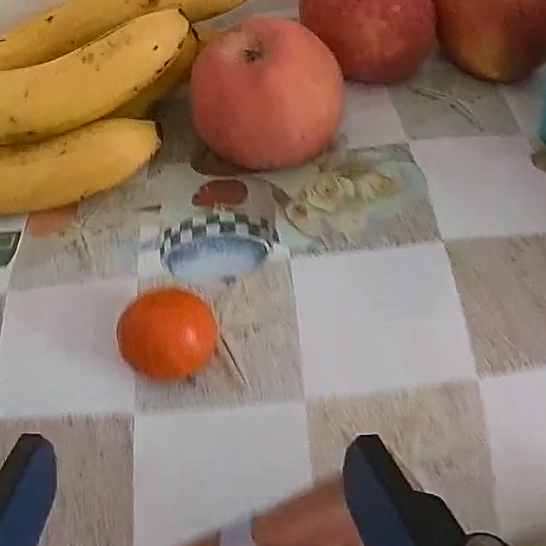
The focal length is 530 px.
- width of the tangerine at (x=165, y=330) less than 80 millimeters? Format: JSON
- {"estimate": true}
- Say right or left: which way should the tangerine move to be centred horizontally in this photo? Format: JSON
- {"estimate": "right"}
